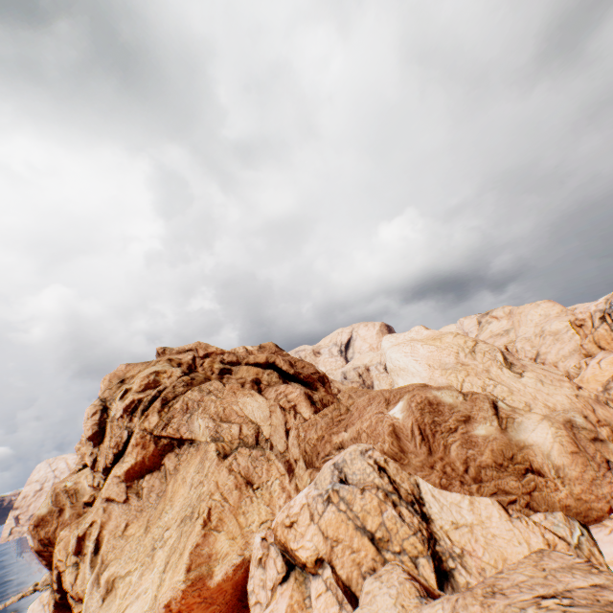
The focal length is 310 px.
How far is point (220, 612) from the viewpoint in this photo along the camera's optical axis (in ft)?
71.1

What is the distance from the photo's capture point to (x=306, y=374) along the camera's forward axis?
45.1 metres

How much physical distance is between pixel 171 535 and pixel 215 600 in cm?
547

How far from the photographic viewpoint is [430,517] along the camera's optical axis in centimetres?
2142

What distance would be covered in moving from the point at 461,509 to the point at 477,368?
595 inches

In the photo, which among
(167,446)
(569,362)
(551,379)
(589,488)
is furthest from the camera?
(569,362)

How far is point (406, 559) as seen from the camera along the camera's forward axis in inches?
751

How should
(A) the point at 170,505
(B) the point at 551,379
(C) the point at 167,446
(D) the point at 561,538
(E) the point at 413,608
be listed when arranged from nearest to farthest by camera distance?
(E) the point at 413,608 → (D) the point at 561,538 → (A) the point at 170,505 → (C) the point at 167,446 → (B) the point at 551,379

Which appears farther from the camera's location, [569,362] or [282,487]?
[569,362]

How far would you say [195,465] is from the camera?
27641 mm

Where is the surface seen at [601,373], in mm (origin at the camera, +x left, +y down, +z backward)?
(-43443, 9787, -45062)

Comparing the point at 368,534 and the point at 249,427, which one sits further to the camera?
the point at 249,427

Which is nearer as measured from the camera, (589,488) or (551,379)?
(589,488)

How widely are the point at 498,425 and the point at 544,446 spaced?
3184mm

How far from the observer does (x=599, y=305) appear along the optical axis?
50.1m

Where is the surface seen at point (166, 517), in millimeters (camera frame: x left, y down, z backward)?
(11531, 17356, -25188)

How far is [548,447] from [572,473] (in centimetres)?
195

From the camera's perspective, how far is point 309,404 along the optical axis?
124 feet

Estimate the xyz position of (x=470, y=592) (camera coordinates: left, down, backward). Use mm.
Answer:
(-2939, 5116, -5484)

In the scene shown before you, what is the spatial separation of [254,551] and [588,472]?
82.2ft

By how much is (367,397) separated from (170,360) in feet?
78.5

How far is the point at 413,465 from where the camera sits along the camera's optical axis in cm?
2398

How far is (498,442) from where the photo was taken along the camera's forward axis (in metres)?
23.5
